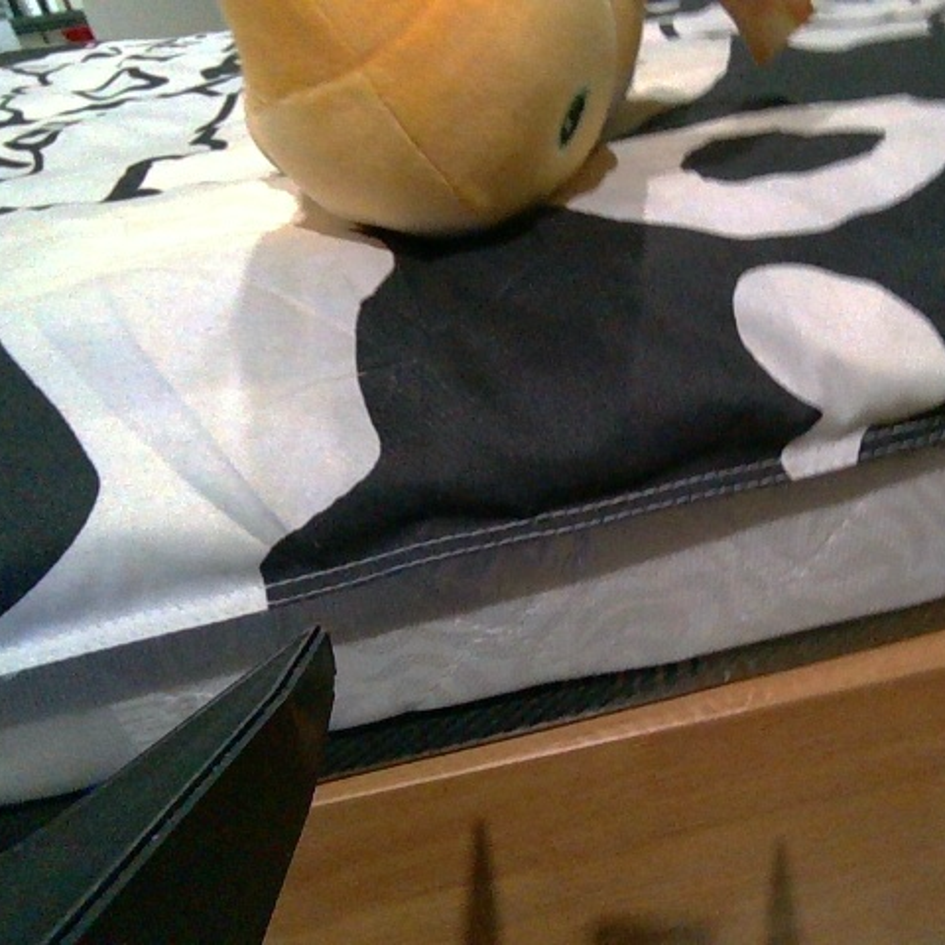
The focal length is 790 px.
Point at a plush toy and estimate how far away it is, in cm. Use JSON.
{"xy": [424, 117], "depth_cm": 17.2}
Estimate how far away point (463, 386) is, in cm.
17.3
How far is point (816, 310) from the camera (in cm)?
17.7
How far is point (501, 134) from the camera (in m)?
0.180
